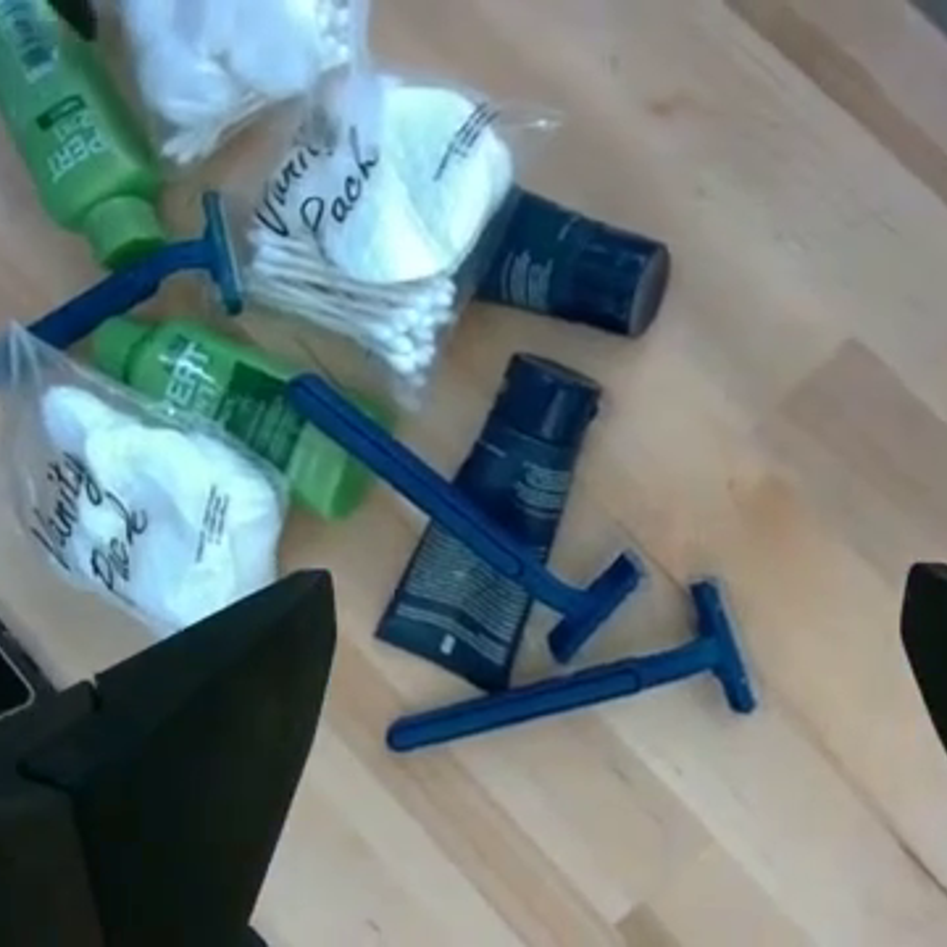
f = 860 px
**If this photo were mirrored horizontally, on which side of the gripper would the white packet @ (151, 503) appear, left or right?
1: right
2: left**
1

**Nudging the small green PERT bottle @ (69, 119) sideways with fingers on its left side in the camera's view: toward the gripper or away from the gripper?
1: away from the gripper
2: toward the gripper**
2

